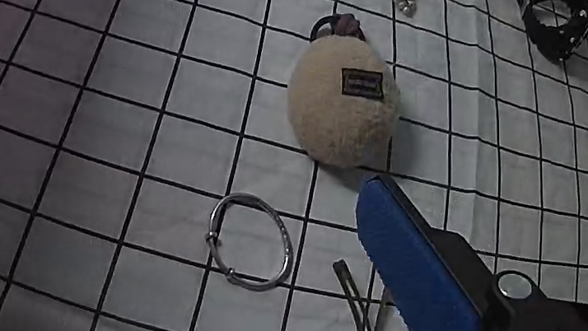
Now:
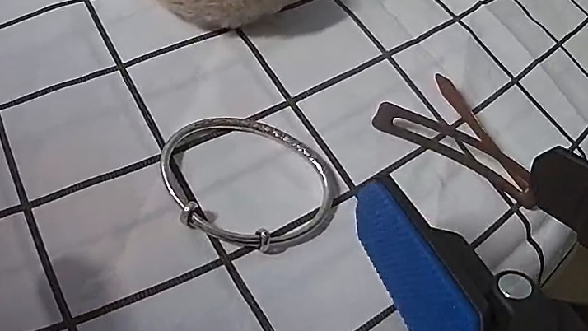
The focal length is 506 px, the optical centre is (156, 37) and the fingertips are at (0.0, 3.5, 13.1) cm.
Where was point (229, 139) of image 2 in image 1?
[260, 215]
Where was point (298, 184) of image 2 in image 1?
[270, 262]
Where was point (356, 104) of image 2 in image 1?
[336, 247]
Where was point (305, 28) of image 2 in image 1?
[353, 185]
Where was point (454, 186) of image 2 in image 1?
[339, 327]
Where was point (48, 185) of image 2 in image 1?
[159, 172]
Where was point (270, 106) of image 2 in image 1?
[294, 214]
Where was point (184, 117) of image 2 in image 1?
[249, 187]
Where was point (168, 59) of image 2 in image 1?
[267, 149]
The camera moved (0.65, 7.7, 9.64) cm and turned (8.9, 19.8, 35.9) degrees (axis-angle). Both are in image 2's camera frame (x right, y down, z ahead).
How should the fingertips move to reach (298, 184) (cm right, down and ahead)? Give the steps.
In image 1: (270, 262)
Lens distortion: too large to triangulate
Depth by eye ≈ 14.8 cm
Right of the camera ≈ 4.4 cm
Down from the camera ≈ 4.6 cm
Offset = (right, down, depth) − fingertips = (4.4, 4.6, 14.8) − (0.0, 3.5, 13.1) = (4.4, 1.1, 1.7) cm
Would the fingertips close on that exact spot? maybe
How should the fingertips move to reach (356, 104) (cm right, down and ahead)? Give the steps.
In image 1: (336, 247)
Lens distortion: noticeable, but triangulation still works here
Corrected for the turn = (336, 247) rotated by (-8.9, -19.8, -35.9) degrees = (276, 223)
Disparity in y = 223 − 104 = 119 px
Pixels from centre = 223 − 37 = 186 px
Depth = (focal length × move down − pixels from centre × move ahead) / disparity = (506 × 7.7 − 186 × 9.64) / 119 = (3896.2 − 1793.04) / 119 = 2103.16 / 119 = 17.7 cm
Right of the camera ≈ 7.4 cm
Down from the camera ≈ 2.5 cm
Offset = (right, down, depth) − fingertips = (7.4, 2.5, 17.7) − (0.0, 3.5, 13.1) = (7.4, -1.0, 4.6) cm
Would the fingertips close on that exact spot? no
